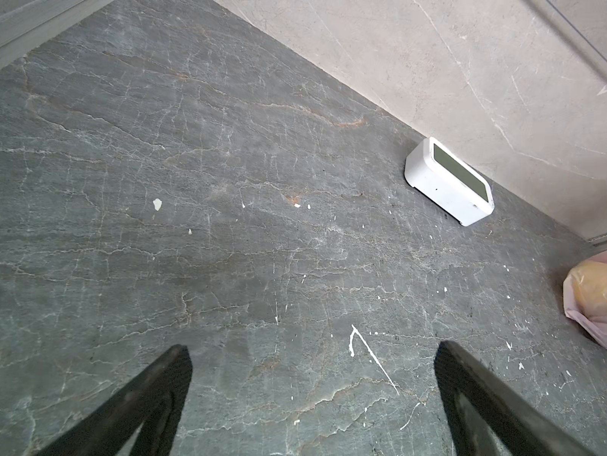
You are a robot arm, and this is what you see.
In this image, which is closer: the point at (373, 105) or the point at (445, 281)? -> the point at (445, 281)
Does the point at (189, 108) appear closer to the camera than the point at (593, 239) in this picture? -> yes
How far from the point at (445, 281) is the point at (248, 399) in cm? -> 27.1 cm
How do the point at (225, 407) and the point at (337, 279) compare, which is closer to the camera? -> the point at (225, 407)
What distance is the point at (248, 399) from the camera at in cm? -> 18.8 cm
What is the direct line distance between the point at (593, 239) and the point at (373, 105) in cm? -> 74.2 cm
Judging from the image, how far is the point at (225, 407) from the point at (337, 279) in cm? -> 13.5 cm
